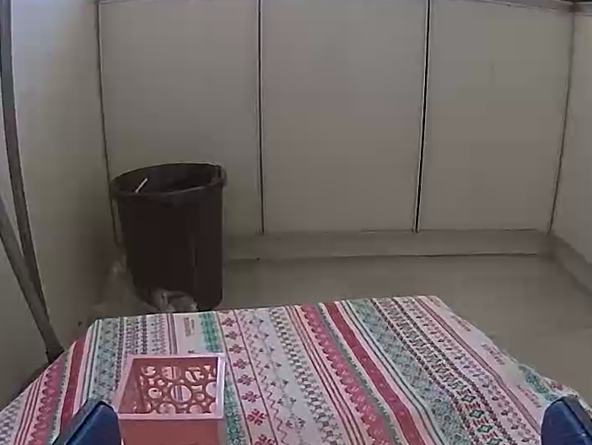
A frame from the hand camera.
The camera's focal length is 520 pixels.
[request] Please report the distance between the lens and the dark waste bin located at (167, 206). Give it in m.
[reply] approx. 1.000 m
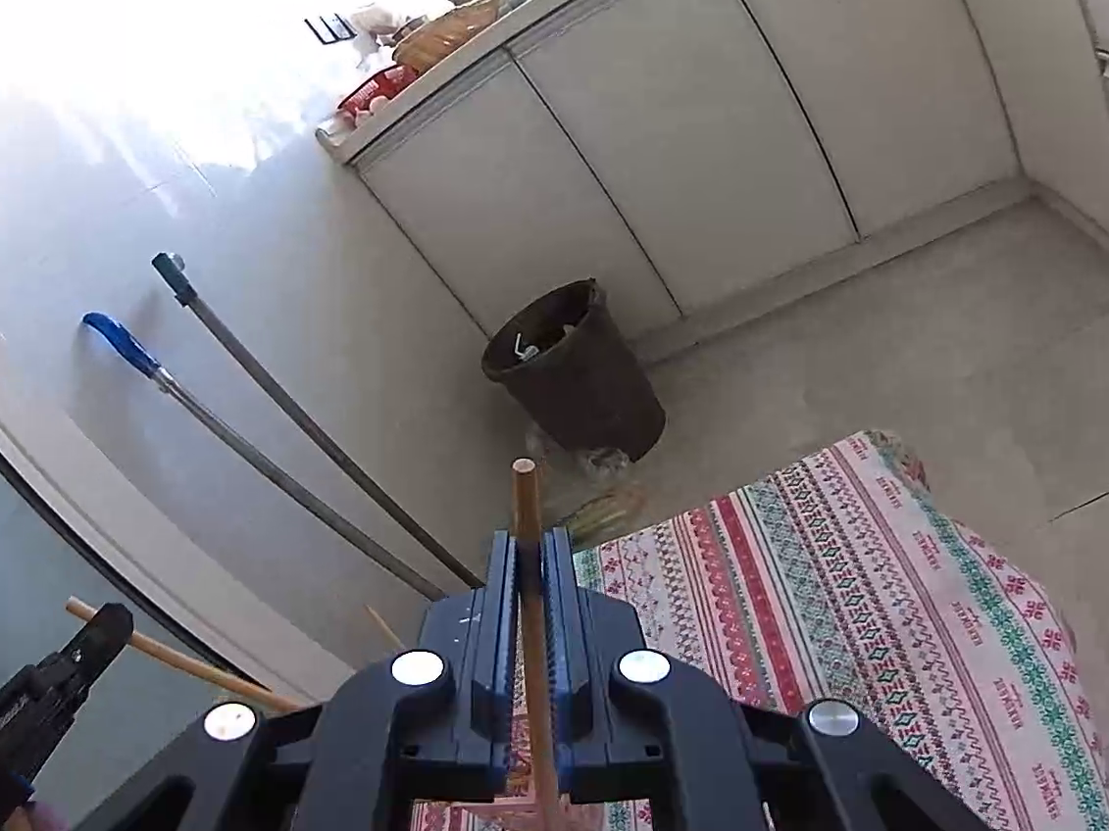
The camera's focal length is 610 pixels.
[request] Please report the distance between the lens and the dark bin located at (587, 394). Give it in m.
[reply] approx. 1.045 m
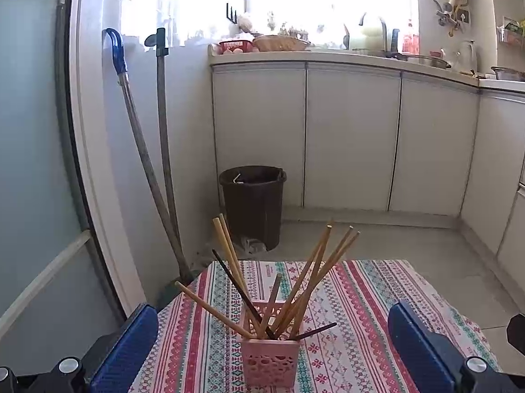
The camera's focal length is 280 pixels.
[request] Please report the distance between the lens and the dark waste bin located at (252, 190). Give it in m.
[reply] approx. 0.996 m
